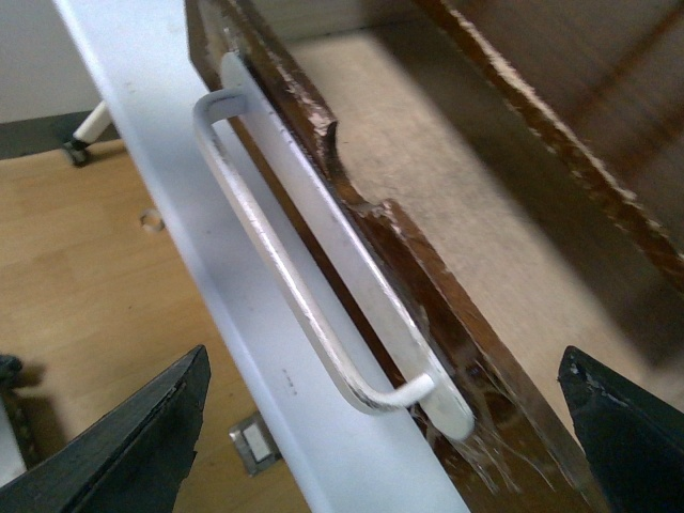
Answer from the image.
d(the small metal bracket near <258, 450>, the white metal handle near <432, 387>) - 89.3 centimeters
